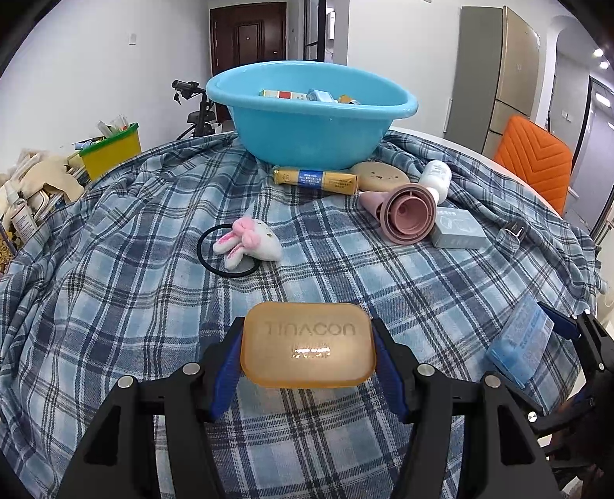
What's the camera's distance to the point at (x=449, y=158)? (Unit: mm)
318 millimeters
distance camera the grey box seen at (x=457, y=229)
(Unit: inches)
7.9 inches
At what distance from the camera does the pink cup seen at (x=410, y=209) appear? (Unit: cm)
20.1 centimeters
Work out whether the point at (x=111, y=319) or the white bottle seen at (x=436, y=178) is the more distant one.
the white bottle seen at (x=436, y=178)
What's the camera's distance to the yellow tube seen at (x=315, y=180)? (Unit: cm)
23.4 centimeters
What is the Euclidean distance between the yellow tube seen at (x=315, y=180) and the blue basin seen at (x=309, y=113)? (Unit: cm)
6.8 centimeters
